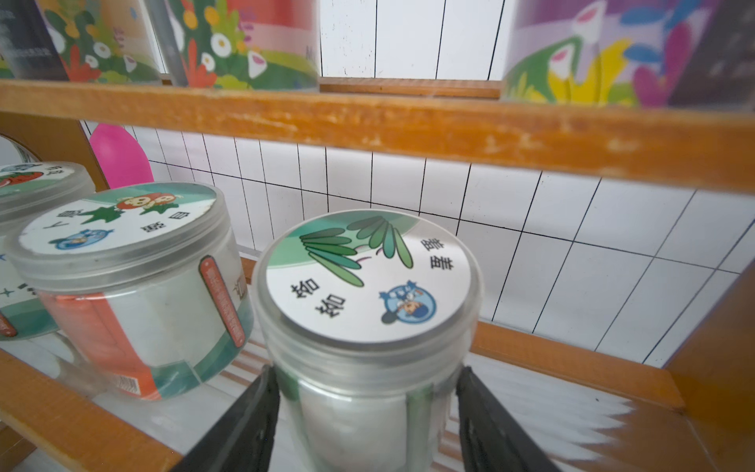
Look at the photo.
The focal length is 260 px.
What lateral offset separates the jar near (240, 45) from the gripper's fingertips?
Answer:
That's 3.9 centimeters to the left.
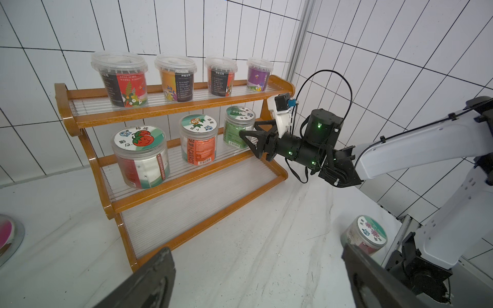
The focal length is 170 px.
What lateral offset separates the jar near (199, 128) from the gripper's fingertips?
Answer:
That's 11.5 centimeters to the left.
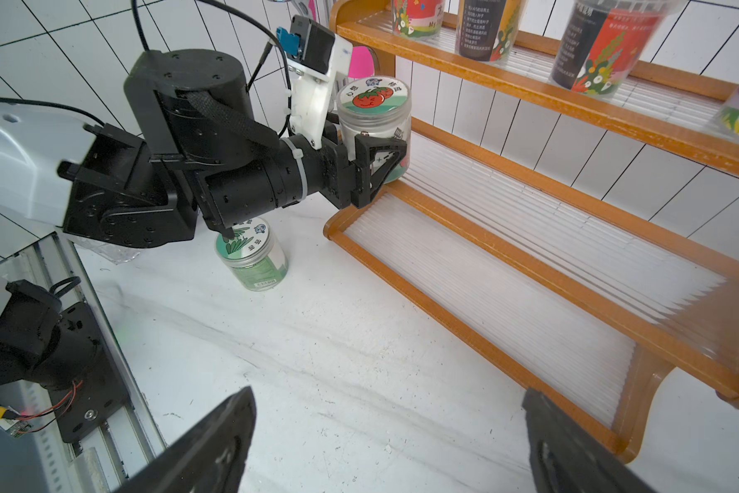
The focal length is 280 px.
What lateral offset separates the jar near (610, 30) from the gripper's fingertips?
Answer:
That's 15.0 centimeters to the right.
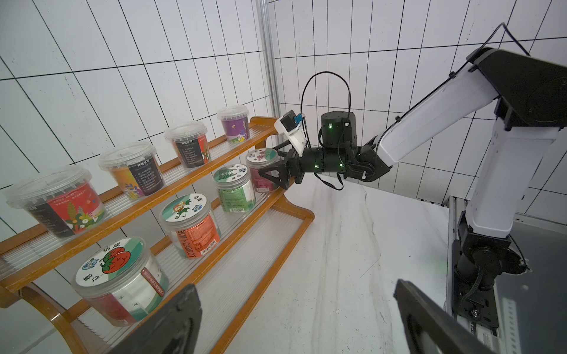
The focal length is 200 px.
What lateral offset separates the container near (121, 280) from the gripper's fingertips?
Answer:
That's 22.3 centimeters to the left.
